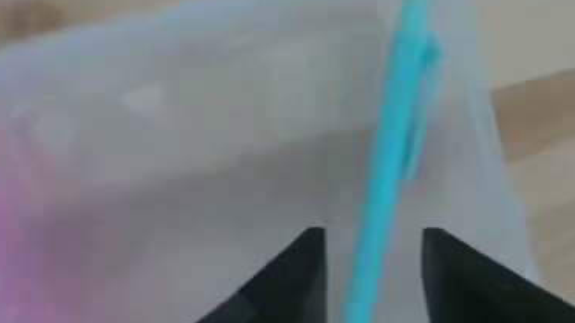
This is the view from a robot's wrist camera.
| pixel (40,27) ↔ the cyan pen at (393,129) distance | 10.7 cm |
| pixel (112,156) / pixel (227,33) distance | 5.0 cm |
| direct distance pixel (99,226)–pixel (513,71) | 14.1 cm |
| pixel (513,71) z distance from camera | 16.3 cm |
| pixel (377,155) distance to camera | 16.0 cm |
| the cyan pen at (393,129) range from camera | 15.7 cm |
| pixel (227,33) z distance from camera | 15.2 cm |
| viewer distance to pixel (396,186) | 16.3 cm |
